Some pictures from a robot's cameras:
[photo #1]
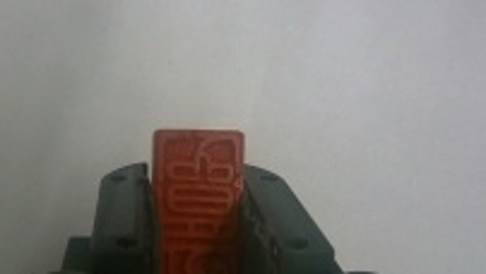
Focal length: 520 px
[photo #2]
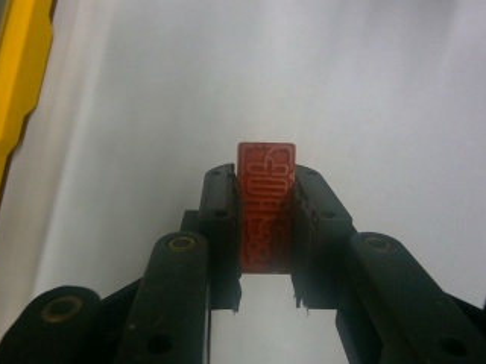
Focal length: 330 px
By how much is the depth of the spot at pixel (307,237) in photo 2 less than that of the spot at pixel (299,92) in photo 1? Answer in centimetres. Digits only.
9.8
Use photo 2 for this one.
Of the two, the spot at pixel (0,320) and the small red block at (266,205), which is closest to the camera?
small red block at (266,205)
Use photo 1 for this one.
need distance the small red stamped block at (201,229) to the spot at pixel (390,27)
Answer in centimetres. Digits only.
12.2
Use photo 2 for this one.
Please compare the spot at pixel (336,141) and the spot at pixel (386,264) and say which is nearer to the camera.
spot at pixel (386,264)
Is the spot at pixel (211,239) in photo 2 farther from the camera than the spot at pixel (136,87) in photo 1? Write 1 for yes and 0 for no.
0
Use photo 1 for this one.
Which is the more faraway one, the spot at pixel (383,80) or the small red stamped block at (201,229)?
spot at pixel (383,80)
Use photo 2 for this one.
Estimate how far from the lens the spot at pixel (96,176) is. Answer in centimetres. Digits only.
20.0
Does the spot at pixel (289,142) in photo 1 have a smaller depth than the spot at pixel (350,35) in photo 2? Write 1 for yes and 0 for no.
1
